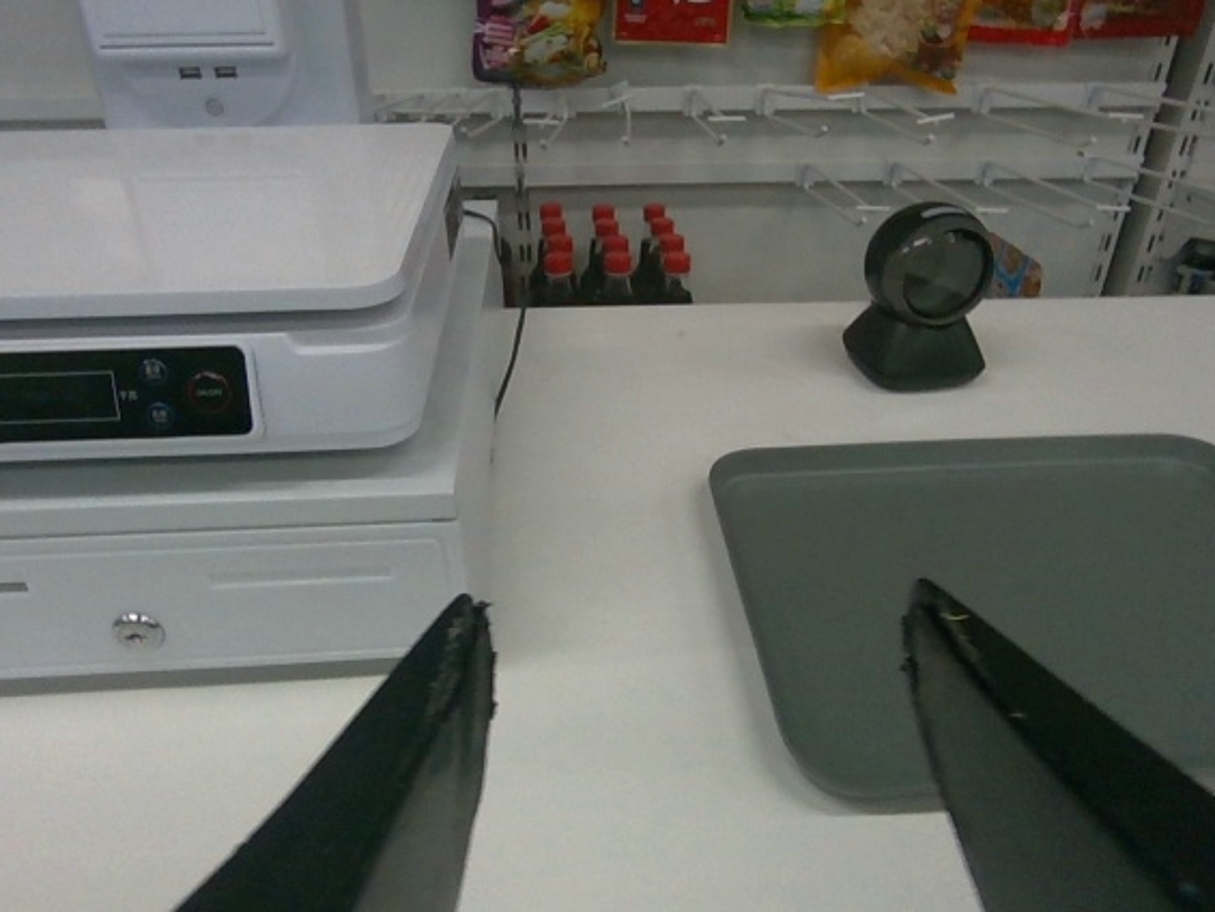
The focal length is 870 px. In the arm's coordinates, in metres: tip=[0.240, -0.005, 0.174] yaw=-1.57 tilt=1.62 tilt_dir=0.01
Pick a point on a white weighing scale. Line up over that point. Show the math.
White weighing scale: at (203, 355)
Spot straight below the gripper: below the image
Offset right in the image ≈ -0.165 m
Offset up in the image ≈ 0.228 m
Image right, in the arm's axes = (cos(yaw), sin(yaw)) = (cos(-1.57), sin(-1.57)) = (0.001, -1.000)
Image up, in the arm's axes = (-sin(yaw), cos(yaw)) = (1.000, 0.001)
Move = offset right × image right + offset up × image up = -0.165 × (0.001, -1.000) + 0.228 × (1.000, 0.001) = (0.228, 0.165) m
New position = tip + move = (0.240, -0.005) + (0.228, 0.165) = (0.468, 0.160) m
Distance to move = √(0.228² + 0.165²) = 0.281 m
Lined up to begin with (within 0.02 m)? 0.281 ≥ 0.02, so no
